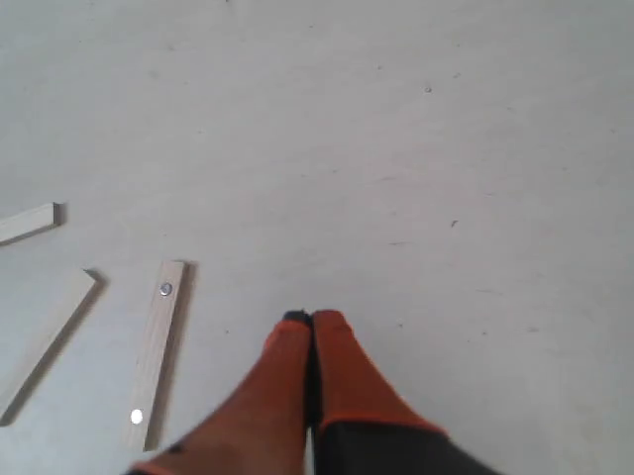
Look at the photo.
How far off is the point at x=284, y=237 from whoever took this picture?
0.31 m
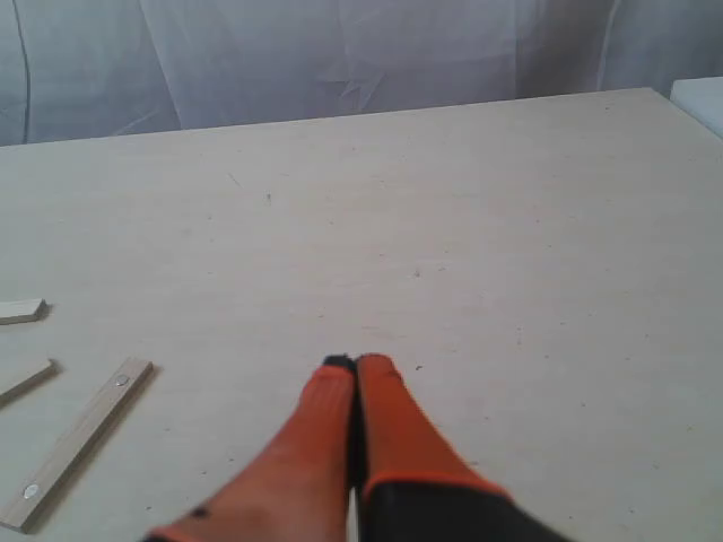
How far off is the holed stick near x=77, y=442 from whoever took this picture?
0.32 m
